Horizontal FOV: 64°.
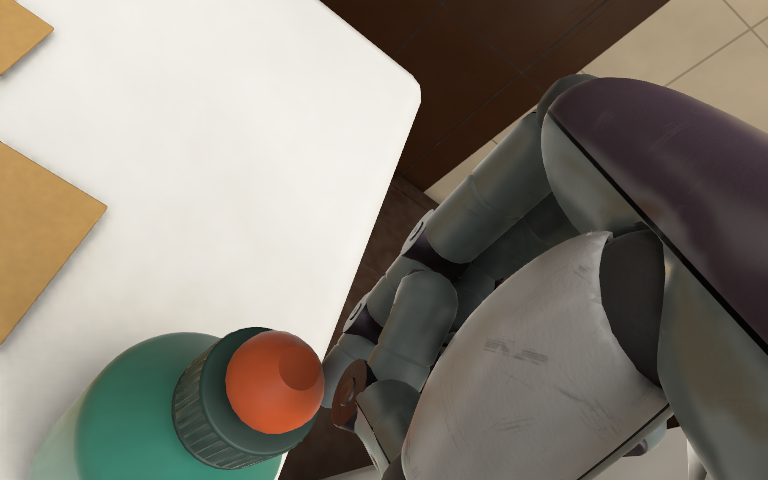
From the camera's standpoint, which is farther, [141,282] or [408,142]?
[408,142]

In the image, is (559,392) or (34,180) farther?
(34,180)

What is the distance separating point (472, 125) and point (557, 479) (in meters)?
1.575

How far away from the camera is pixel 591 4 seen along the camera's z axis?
1299 millimetres

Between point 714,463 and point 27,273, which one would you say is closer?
point 714,463

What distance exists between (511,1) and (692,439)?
140.2cm

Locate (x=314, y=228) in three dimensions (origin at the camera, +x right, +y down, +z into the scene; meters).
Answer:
(-0.051, -0.008, 0.447)

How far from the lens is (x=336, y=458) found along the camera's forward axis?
4.321 feet

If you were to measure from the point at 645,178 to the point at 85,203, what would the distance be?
13.22 inches

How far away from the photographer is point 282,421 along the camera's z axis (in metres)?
0.162

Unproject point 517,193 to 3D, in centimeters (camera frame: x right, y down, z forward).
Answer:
(3.0, -1.1, 14.0)

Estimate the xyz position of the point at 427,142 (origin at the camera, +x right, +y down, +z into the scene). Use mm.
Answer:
(120, -270, 1696)

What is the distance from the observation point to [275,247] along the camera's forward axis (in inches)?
16.55

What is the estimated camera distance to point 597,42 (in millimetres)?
1357

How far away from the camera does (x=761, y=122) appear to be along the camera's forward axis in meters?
1.394

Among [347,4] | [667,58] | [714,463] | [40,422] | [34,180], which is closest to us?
[714,463]

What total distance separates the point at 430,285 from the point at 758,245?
0.270 feet

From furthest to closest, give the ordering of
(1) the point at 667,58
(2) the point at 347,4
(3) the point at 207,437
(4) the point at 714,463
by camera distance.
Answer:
(2) the point at 347,4, (1) the point at 667,58, (3) the point at 207,437, (4) the point at 714,463

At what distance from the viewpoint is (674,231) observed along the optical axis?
77 millimetres

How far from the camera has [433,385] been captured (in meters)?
0.098

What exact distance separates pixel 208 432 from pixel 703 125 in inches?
5.56

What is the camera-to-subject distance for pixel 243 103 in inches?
18.07
